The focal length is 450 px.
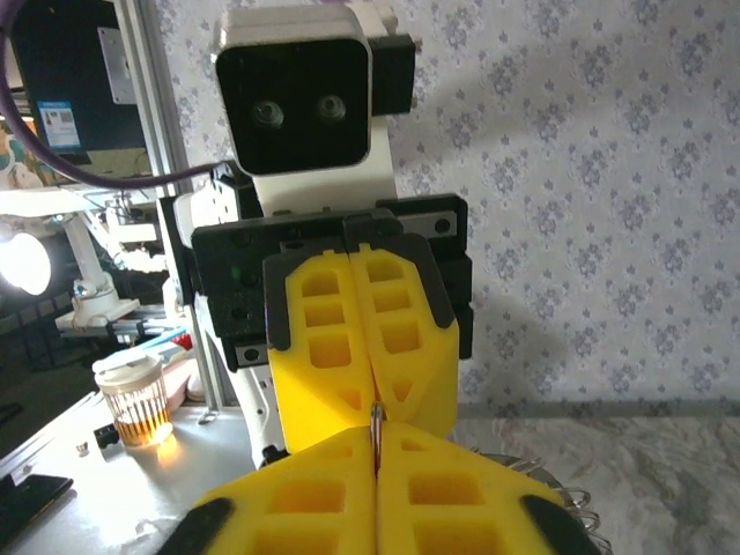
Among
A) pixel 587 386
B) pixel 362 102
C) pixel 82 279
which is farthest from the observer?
pixel 82 279

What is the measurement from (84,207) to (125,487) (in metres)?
0.554

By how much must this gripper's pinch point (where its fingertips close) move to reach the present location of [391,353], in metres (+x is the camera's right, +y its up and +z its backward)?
(0.004, 0.016, -0.021)

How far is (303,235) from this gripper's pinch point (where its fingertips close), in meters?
0.088

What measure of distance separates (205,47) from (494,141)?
42.9 cm

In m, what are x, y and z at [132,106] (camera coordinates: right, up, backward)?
(-0.405, 0.290, -0.757)

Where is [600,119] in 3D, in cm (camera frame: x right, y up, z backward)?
(30.4, 21.0, -59.5)

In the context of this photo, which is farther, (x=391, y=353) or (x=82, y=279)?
(x=82, y=279)

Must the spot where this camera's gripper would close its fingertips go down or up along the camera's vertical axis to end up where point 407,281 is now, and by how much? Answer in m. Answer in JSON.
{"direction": "up", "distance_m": 0.034}

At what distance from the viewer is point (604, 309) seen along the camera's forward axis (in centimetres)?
66.8

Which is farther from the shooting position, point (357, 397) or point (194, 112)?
point (194, 112)

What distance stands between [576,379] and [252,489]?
29.00 inches

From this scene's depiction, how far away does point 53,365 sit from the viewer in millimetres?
2893

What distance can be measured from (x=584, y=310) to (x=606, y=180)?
7.50 inches

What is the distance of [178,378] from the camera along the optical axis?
0.820 m

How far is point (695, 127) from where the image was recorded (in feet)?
1.911

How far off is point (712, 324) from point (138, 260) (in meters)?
1.226

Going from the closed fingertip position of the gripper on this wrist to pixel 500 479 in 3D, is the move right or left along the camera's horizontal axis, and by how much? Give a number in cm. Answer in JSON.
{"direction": "right", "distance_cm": 1.8}

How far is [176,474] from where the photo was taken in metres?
0.624

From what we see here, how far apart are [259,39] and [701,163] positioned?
67.2 cm

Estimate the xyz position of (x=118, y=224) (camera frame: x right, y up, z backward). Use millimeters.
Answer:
(-490, 103, -869)

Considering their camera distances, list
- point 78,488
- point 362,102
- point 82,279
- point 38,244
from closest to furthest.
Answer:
point 362,102, point 78,488, point 38,244, point 82,279

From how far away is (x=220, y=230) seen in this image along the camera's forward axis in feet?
0.499

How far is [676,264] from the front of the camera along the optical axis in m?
0.635

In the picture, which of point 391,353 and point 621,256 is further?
point 621,256

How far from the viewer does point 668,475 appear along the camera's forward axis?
53.6 centimetres

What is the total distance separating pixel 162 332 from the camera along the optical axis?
1138 millimetres
